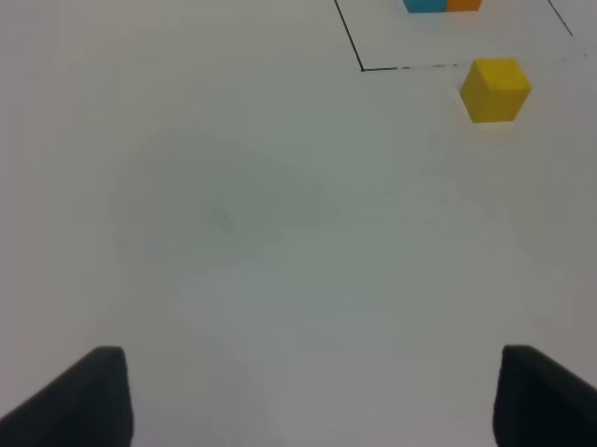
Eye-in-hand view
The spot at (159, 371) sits thirty-four centimetres from the camera.
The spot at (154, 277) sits thirty-eight centimetres from the camera.
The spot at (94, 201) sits forty-one centimetres from the camera.
